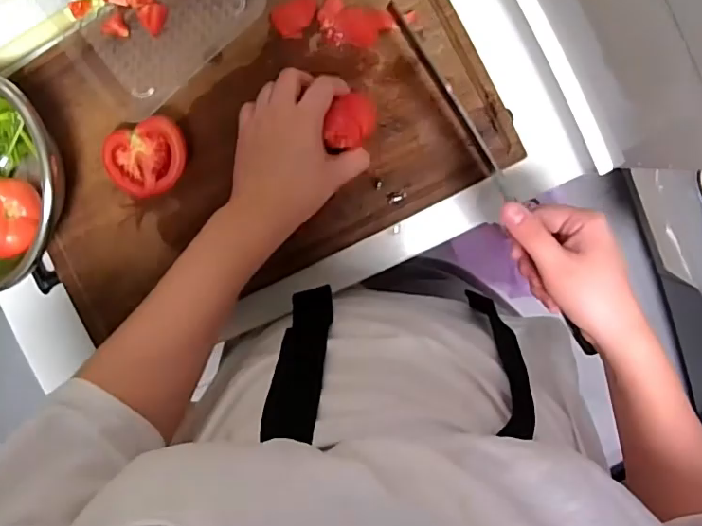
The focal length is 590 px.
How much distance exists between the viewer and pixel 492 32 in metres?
0.480

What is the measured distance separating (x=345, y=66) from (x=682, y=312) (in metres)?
1.067

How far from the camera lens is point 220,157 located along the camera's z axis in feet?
1.615

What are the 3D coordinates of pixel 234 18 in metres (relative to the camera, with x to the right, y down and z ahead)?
(-0.102, -0.212, 0.468)

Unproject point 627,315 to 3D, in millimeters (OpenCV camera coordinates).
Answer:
(186, 39, 361)

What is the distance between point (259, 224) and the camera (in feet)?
1.310

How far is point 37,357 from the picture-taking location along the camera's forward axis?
53.3cm

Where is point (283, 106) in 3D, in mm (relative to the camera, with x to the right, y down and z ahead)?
(-50, -116, 418)

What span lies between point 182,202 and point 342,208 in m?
0.141

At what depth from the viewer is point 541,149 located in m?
0.499

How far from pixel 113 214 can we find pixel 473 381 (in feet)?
1.125

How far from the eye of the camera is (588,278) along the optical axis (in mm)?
369

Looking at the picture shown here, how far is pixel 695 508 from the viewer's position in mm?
337

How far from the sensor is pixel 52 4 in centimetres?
45.4

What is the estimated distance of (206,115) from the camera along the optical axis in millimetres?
484
